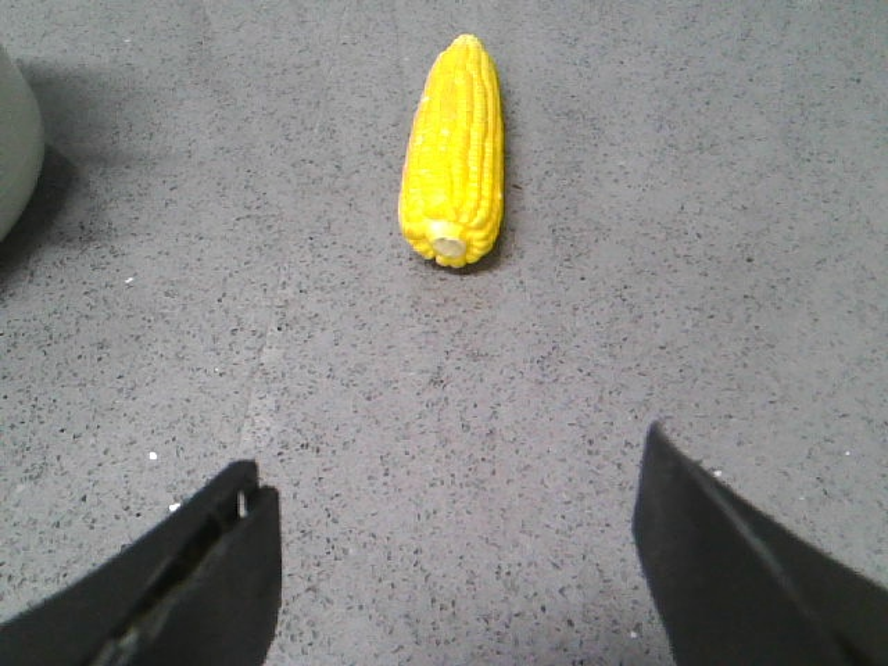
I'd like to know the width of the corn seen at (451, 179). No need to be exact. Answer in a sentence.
The corn seen at (451, 179) is approximately 5 centimetres in width.
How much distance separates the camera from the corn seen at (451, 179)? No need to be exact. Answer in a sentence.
The corn seen at (451, 179) appears at a camera distance of 33 centimetres.
